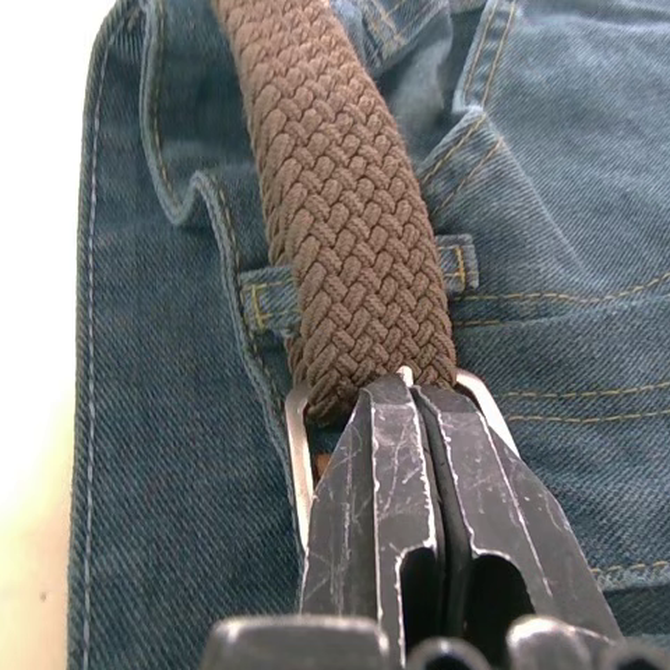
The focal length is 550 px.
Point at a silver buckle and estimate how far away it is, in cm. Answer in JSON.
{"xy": [295, 436], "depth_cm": 9.6}
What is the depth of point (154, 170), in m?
0.130
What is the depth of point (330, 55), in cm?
11.2
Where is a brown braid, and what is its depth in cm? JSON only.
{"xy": [341, 210], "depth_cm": 10.1}
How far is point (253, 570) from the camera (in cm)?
9.6
